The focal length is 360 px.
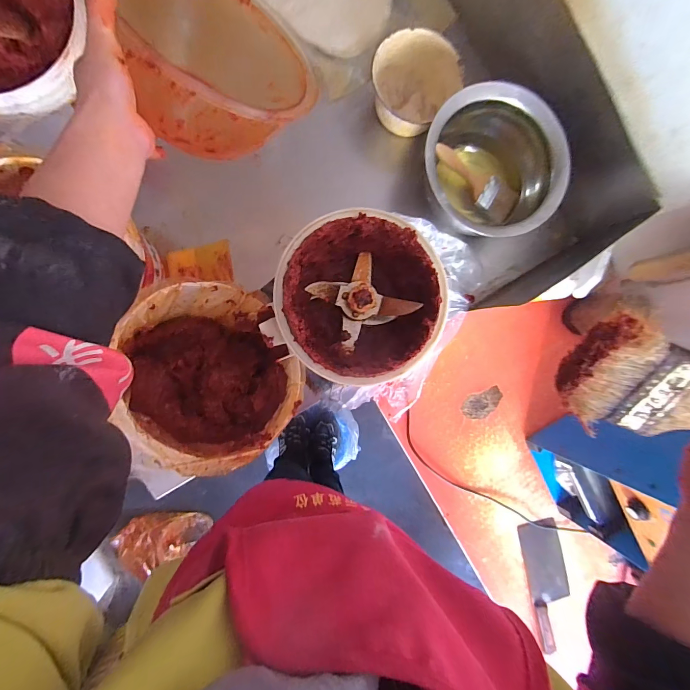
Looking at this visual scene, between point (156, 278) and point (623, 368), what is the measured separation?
61.5 centimetres

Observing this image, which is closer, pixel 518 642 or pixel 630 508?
pixel 518 642

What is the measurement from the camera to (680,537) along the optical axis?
0.973 ft

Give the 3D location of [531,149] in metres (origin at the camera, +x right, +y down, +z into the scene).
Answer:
(0.335, -0.352, 0.646)

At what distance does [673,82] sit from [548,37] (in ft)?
0.778

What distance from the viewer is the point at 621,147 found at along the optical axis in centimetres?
59.9

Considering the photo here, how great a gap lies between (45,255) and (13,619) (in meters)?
0.178

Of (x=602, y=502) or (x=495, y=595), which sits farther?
(x=495, y=595)

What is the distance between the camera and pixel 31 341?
0.632ft

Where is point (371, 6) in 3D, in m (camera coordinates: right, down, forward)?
(0.051, -0.659, 0.701)

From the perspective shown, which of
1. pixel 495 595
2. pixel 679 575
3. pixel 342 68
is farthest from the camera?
pixel 495 595

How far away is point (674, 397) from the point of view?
240 mm

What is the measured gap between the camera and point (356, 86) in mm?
714

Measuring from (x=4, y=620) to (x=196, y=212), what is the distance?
0.652 meters

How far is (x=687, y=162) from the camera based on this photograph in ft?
1.735

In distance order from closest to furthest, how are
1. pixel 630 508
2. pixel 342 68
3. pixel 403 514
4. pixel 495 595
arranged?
1. pixel 630 508
2. pixel 342 68
3. pixel 495 595
4. pixel 403 514

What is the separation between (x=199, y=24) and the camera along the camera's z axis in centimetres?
42.7

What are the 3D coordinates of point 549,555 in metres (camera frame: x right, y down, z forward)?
(0.493, 0.506, 0.867)

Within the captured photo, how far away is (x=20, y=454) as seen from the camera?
0.557ft

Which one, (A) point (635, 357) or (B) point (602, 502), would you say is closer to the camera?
(A) point (635, 357)

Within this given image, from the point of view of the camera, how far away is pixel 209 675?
0.520ft

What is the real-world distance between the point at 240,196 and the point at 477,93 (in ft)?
1.491

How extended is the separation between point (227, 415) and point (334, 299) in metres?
0.222
